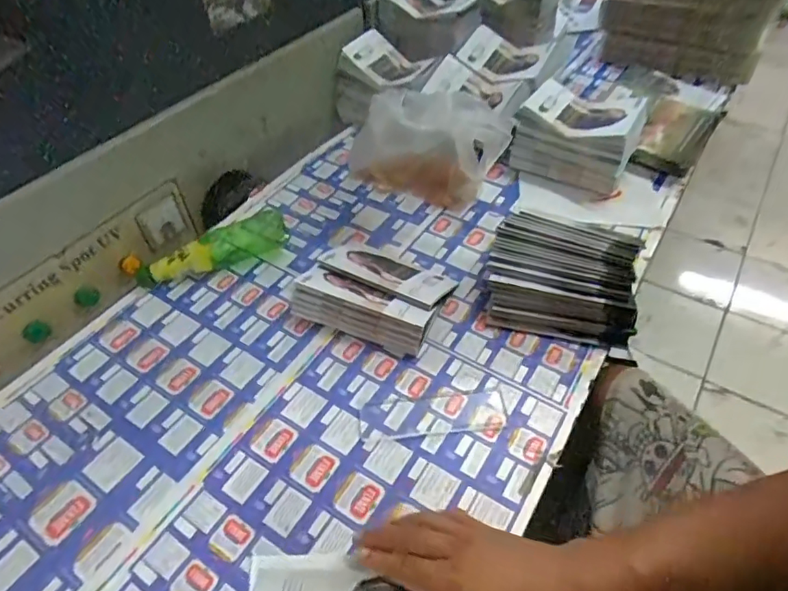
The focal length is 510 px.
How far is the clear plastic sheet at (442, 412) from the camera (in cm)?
58.1
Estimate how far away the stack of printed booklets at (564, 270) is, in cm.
68.6
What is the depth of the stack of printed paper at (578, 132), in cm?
86.8
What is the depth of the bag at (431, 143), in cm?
76.9
